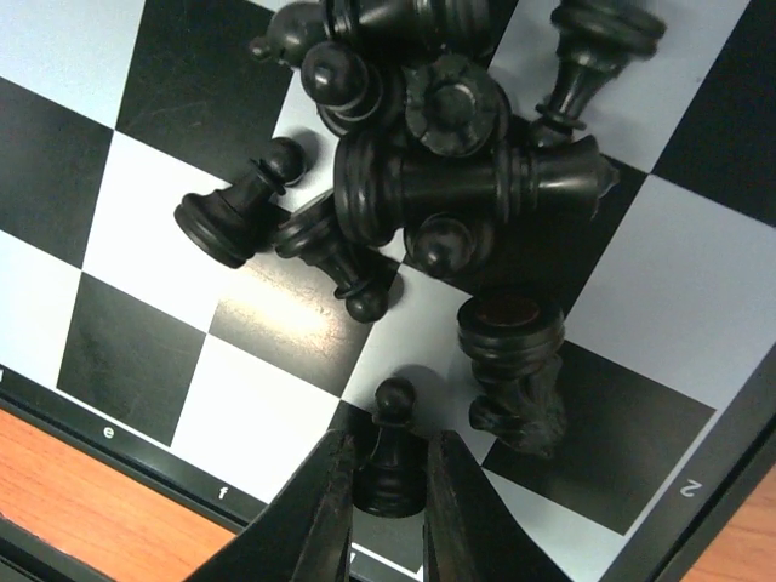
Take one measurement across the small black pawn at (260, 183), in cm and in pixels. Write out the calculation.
True span ≈ 2.4 cm
Edge pixels: (198, 245), (299, 145)
Span in the image = √((299 - 198)² + (245 - 145)²) = 142 px
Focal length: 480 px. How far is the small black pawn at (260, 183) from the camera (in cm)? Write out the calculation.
Distance from the camera = focal length · true span / span in the image = 480 · 2.4 / 142 = 8.1 cm
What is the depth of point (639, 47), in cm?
6.5
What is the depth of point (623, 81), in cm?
7.5
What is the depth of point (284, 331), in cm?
9.7
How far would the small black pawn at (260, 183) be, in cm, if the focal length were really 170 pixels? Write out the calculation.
Distance from the camera = focal length · true span / span in the image = 170 · 2.4 / 142 = 2.9 cm
